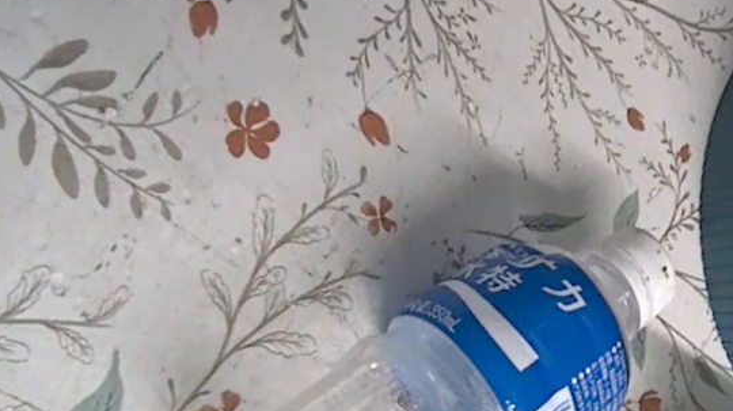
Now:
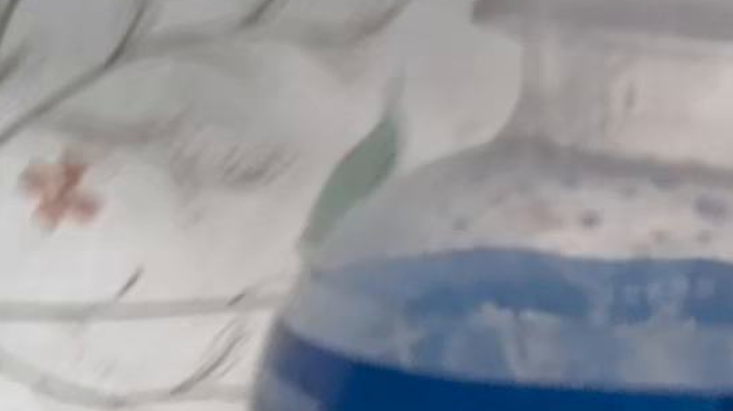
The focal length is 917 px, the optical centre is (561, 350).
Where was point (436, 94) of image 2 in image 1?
[150, 364]
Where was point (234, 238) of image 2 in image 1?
out of view
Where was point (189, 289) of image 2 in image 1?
out of view
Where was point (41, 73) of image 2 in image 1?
out of view
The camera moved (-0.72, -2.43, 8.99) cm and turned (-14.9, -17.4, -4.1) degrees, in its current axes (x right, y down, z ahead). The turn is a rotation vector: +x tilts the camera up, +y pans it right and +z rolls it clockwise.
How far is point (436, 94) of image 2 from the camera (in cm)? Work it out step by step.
Same point in image 1: (150, 364)
Lens distortion: small, but non-square pixels can throw off triangulation
Depth by eye ≈ 17.9 cm
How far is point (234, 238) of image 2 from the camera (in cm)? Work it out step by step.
Same point in image 1: out of view, so can't triangulate
Depth by eye ≈ 17.3 cm
